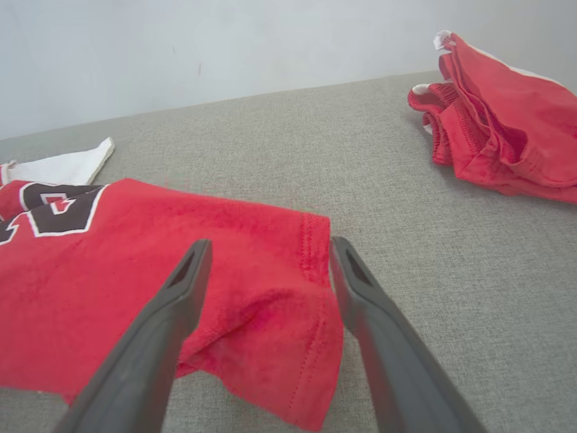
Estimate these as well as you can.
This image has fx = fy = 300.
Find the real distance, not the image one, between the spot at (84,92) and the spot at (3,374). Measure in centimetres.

55.2 cm

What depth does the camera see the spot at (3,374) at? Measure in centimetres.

13.9 cm

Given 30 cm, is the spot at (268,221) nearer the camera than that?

yes

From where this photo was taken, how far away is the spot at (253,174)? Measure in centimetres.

25.8 cm

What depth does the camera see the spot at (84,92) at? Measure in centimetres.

53.6 cm

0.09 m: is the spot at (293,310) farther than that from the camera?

yes

